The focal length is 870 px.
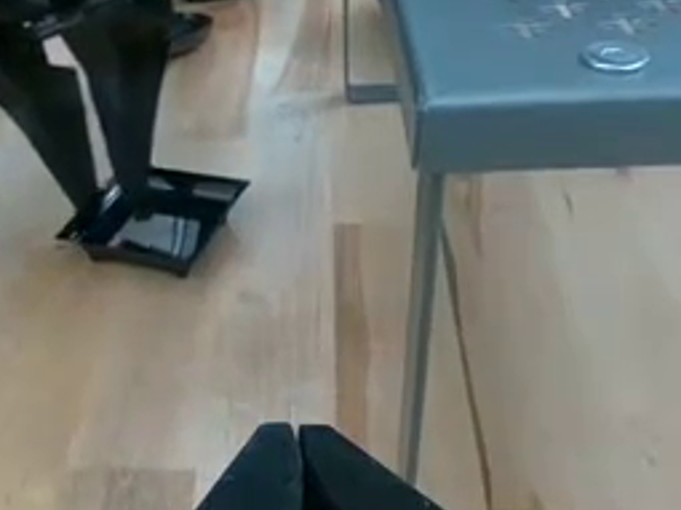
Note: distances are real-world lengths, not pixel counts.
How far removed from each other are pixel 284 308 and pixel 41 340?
0.308 feet

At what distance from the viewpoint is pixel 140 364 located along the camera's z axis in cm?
30.7

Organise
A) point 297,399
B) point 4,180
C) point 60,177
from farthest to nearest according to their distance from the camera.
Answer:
1. point 4,180
2. point 60,177
3. point 297,399

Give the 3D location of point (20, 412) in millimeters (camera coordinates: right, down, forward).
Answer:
(-112, 55, 288)

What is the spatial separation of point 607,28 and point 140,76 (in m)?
0.25

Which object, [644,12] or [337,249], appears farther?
[337,249]

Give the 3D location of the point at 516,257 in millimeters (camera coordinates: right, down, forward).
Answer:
(69, 2, 359)

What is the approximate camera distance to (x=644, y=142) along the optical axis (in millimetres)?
127

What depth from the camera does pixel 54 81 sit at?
0.37m

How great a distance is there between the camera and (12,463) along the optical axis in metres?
0.27

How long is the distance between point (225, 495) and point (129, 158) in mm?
291

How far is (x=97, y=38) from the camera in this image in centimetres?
33.6

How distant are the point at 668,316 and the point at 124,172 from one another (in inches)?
8.54

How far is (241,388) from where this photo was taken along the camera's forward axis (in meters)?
0.30

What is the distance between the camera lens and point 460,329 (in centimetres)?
32.3

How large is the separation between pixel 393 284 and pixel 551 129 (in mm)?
223

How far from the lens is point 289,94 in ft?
1.58

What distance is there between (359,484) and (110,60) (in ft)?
0.95

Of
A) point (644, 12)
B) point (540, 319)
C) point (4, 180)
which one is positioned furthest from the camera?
point (4, 180)

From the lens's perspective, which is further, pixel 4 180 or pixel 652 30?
pixel 4 180

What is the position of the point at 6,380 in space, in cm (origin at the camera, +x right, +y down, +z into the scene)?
(-12.2, 4.5, 30.0)

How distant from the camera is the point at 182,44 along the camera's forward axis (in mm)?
523

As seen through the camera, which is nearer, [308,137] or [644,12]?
[644,12]
